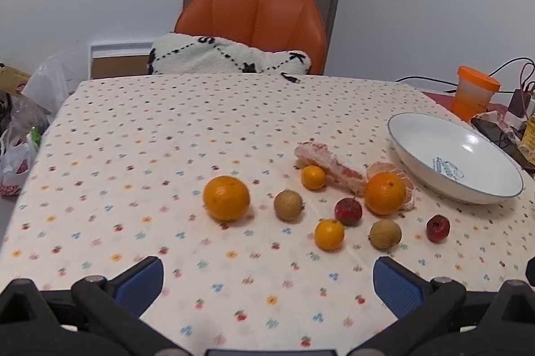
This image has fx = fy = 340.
<question>Which direction of camera yaw, left or right, would take the brown round fruit near (x=384, y=234) farther from the middle of the image?</question>
<answer>left</answer>
<question>Which way should I push the orange near (x=227, y=199) to get it farther from the brown round fruit near (x=384, y=234): left or right, from the camera's view?</question>
<answer>left</answer>
